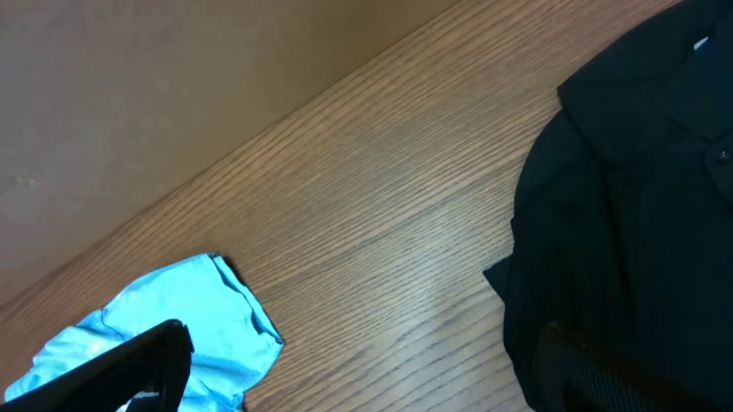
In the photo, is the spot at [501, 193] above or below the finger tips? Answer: above
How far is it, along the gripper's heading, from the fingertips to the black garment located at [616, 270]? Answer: about 15.2 centimeters
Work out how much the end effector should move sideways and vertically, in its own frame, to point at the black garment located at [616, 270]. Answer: right 18.2 centimeters, down 8.3 centimeters
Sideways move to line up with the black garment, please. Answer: right 18.2 centimeters
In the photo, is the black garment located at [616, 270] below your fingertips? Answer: no
